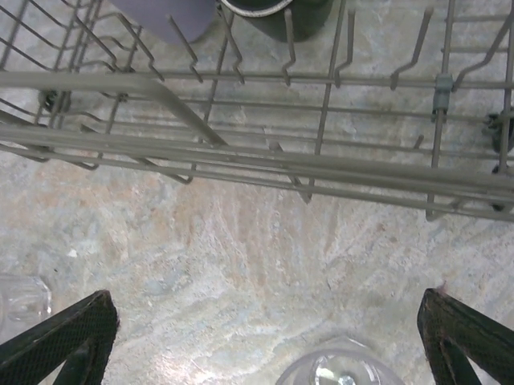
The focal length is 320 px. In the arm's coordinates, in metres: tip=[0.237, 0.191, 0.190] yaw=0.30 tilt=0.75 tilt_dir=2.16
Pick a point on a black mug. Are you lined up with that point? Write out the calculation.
Black mug: pixel (265, 15)
Where the gripper would land if lowered straight down: (322, 288)
Gap right in the image: about -0.019 m
Gap up in the image: about 0.187 m
Image right, in the arm's axes = (cos(yaw), sin(yaw)) = (cos(0.30), sin(0.30)) = (0.955, 0.296)
Image up, in the arm's axes = (-sin(yaw), cos(yaw)) = (-0.296, 0.955)
Move = gap right * image right + gap up * image up = -0.019 * (0.955, 0.296) + 0.187 * (-0.296, 0.955) = (-0.073, 0.173) m
Goal = tip + move = (0.237, 0.191) + (-0.073, 0.173) = (0.164, 0.364) m
Length of the move = sqrt((-0.073)^2 + 0.173^2) = 0.188 m
Lined up (within 0.02 m)? 0.188 >= 0.02, so no
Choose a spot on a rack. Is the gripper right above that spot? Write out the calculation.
Rack: pixel (99, 106)
Where the gripper would land if lowered straight down: (322, 288)
Gap right in the image: about -0.253 m
Gap up in the image: about 0.210 m
Image right, in the arm's axes = (cos(yaw), sin(yaw)) = (cos(0.30), sin(0.30)) = (0.955, 0.296)
Image up, in the arm's axes = (-sin(yaw), cos(yaw)) = (-0.296, 0.955)
Move = gap right * image right + gap up * image up = -0.253 * (0.955, 0.296) + 0.210 * (-0.296, 0.955) = (-0.304, 0.126) m
Goal = tip + move = (0.237, 0.191) + (-0.304, 0.126) = (-0.067, 0.317) m
Length of the move = sqrt((-0.304)^2 + 0.126^2) = 0.329 m
Lined up (within 0.02 m)? 0.329 >= 0.02, so no
